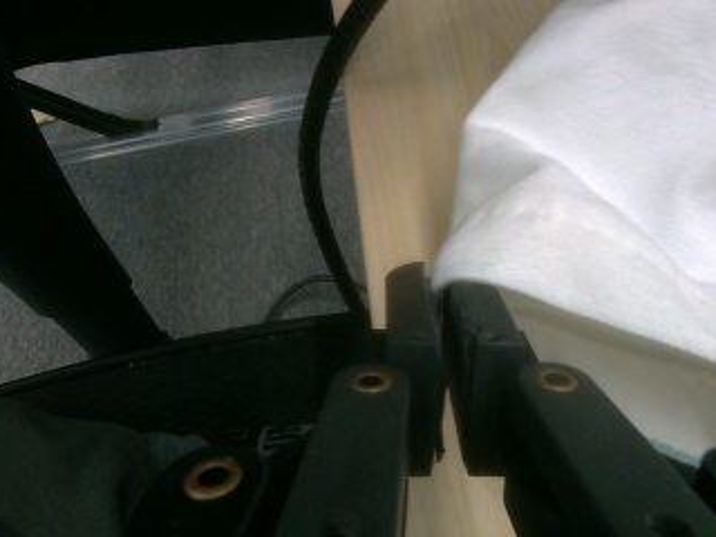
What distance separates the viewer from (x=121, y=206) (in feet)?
3.55

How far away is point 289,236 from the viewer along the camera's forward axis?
3.176ft

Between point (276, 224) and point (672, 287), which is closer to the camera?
point (672, 287)

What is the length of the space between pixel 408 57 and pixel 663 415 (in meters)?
0.17

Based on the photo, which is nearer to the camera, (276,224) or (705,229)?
(705,229)

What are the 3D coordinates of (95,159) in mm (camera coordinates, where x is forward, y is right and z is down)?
(1175, -614, -255)

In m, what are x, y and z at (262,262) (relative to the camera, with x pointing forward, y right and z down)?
(0.945, -0.180, -0.011)

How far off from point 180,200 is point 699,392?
1.07 metres

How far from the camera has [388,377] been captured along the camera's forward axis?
71 mm

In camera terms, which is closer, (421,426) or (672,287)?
(421,426)

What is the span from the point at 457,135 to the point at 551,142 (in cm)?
3.9

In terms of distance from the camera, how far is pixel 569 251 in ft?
0.39

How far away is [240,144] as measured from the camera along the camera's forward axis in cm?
112.6

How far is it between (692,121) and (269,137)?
40.95 inches

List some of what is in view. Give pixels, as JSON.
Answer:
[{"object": "black cable", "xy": [312, 157]}]

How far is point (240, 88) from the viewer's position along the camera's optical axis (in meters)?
1.18

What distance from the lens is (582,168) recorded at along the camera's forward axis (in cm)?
15.2

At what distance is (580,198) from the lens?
5.35 inches
